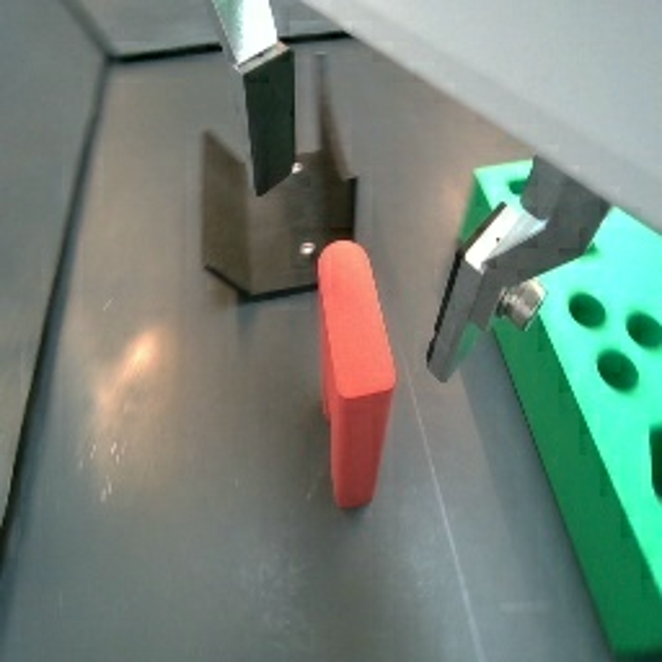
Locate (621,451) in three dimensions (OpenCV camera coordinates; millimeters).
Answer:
(147, 43, 197)

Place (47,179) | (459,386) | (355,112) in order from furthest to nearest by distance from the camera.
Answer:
(355,112), (47,179), (459,386)

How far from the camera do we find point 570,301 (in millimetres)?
244

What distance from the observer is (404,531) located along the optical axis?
23.0 centimetres

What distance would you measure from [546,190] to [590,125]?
2.9 centimetres

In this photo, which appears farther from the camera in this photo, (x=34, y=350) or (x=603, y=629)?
(x=34, y=350)

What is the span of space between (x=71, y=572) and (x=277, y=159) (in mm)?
203

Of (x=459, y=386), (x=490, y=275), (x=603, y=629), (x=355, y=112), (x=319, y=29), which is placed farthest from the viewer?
(x=319, y=29)

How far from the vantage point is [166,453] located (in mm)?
251

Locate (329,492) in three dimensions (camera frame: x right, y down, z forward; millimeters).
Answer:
(4, 71, 240)

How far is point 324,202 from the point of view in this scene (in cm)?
34.1

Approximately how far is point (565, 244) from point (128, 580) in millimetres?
237

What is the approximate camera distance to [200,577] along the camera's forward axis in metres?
0.220

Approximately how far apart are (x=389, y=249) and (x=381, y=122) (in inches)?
5.24

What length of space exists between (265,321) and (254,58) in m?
0.174

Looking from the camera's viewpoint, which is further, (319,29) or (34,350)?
(319,29)

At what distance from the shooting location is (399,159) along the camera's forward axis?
1.243ft

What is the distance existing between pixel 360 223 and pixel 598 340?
18.4 centimetres

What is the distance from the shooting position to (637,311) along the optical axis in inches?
9.28

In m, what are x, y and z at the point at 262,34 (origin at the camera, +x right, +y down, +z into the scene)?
(-0.021, -0.076, 0.136)

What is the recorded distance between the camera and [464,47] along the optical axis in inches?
2.67

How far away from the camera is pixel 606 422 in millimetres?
204

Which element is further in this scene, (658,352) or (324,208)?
(324,208)
